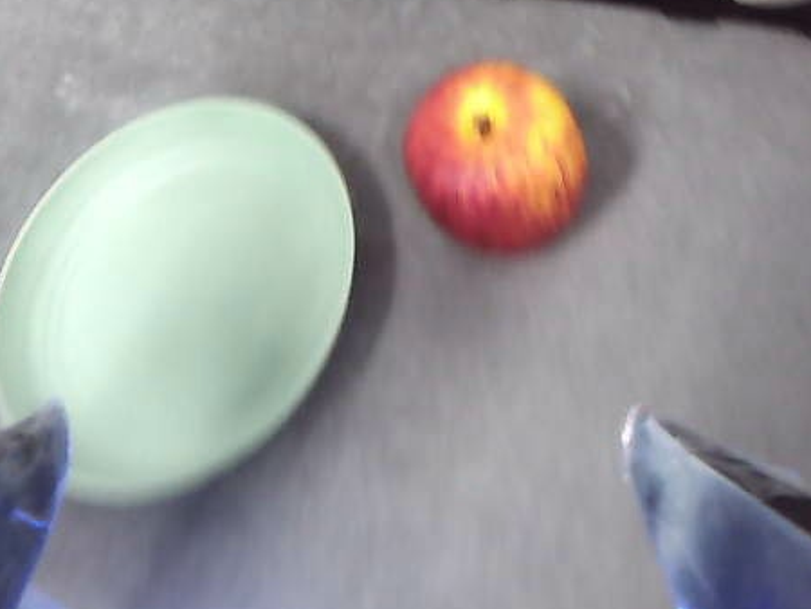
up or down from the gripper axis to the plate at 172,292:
Down
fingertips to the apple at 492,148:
7.9 in
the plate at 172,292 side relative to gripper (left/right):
Left
